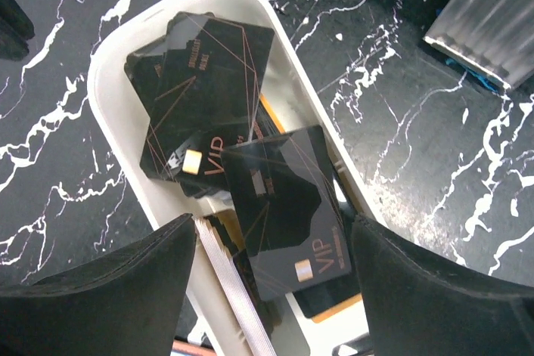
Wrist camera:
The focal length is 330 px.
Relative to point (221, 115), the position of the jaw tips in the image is lower.
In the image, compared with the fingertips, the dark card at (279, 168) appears higher.
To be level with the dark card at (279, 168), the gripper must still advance 2.8 cm.
